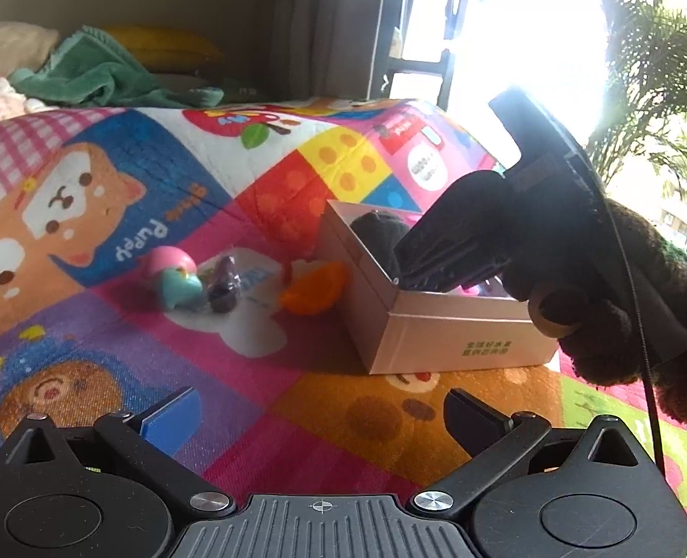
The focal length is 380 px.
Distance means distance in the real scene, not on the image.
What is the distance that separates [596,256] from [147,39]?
40.16 inches

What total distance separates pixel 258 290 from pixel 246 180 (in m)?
0.14

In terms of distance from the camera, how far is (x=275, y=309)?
1.048 ft

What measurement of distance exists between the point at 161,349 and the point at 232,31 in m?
1.00

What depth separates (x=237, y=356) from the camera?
25.5cm

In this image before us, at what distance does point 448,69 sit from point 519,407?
2.93 meters

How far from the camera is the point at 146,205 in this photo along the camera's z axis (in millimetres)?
366

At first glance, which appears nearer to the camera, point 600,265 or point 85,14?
point 600,265

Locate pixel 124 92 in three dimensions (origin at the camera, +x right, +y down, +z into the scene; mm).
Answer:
(-486, -433, 683)

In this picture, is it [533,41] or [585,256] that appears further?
[533,41]

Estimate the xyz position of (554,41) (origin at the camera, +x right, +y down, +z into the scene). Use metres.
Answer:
(1.409, -1.578, 1.862)

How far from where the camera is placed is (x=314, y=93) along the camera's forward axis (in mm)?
815

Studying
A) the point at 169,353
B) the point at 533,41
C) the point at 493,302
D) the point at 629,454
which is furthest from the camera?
the point at 533,41

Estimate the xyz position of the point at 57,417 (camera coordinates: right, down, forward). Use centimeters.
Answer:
(-16.3, 7.8, 16.1)

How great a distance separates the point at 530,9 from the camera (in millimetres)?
1940

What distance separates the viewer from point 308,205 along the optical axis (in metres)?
0.44

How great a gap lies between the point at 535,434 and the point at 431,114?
670 millimetres

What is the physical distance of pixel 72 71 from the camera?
59.7cm

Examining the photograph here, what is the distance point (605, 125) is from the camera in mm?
1439

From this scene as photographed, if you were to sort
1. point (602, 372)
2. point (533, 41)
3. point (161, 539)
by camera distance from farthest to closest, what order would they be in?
point (533, 41), point (602, 372), point (161, 539)

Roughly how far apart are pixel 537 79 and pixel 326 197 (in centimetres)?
244.3

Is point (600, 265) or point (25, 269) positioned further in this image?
point (25, 269)

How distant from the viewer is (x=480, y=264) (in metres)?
0.23
